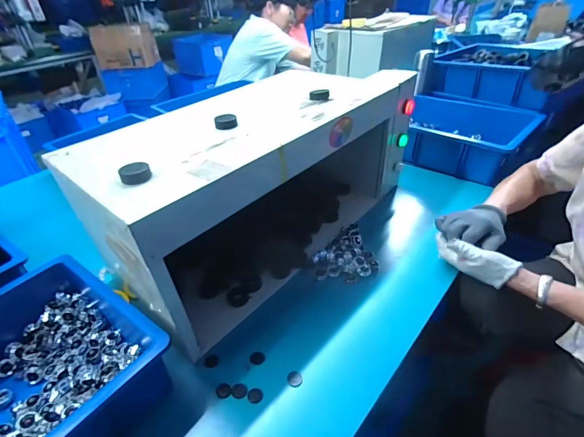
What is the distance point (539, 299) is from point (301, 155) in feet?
1.444

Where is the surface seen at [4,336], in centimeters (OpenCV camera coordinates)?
(-46.3, 19.1, 48.5)

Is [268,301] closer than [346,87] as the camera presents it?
Yes

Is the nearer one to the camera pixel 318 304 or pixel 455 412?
pixel 318 304

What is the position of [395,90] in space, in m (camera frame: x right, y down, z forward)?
(0.207, -0.257, 0.675)

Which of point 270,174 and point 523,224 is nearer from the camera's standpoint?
point 270,174

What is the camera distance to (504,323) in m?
0.609

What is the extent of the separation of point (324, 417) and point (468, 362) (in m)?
0.682

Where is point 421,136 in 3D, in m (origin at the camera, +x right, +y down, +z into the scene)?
(0.353, -0.225, 0.919)

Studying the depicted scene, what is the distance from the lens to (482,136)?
3.527 ft

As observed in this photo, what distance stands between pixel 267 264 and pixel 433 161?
577 millimetres

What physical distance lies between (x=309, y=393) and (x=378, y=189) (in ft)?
1.685

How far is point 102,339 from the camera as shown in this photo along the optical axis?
0.508 meters

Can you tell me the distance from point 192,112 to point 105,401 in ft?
1.550

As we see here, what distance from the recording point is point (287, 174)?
498 millimetres

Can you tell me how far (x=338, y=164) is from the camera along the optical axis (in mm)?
718

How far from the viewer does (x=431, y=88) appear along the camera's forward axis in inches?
46.71

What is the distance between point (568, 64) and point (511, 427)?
61.2 centimetres

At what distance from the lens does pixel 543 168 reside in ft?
2.278

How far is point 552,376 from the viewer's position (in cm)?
63.0

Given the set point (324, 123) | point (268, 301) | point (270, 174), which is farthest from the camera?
point (268, 301)

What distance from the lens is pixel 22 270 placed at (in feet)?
1.810

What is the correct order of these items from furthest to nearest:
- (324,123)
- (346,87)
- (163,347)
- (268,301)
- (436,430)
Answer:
(436,430)
(346,87)
(268,301)
(324,123)
(163,347)
